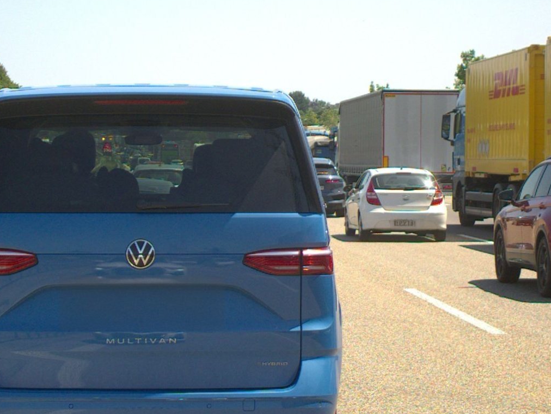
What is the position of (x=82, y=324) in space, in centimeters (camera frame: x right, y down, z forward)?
(-87, 52, 839)

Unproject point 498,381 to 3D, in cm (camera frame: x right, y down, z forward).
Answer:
(157, 122, 1324)

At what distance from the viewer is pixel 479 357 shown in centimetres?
1495

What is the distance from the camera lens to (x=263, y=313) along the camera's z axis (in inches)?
333

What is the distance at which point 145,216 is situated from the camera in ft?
27.5

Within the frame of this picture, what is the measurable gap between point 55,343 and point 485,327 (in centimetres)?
985

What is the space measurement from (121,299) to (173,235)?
39 cm

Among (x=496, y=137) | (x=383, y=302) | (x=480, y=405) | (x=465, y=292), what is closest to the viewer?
(x=480, y=405)

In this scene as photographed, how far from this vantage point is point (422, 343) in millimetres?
15964

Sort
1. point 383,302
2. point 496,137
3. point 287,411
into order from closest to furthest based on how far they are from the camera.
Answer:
point 287,411, point 383,302, point 496,137

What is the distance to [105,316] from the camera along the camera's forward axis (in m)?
8.37

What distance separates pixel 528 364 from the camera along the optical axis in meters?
14.4

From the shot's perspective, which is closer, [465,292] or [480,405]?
[480,405]

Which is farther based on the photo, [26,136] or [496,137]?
[496,137]

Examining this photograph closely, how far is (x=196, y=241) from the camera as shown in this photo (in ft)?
27.4

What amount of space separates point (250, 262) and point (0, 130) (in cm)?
128

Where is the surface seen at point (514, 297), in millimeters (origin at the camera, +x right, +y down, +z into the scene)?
(2731, 1025, 21446)

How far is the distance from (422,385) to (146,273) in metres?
5.01

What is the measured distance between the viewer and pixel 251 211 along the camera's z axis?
27.7 feet

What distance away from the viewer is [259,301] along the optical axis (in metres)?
8.45

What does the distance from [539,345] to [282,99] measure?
7.81 metres

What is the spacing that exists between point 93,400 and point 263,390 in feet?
2.51

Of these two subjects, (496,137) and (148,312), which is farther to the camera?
(496,137)
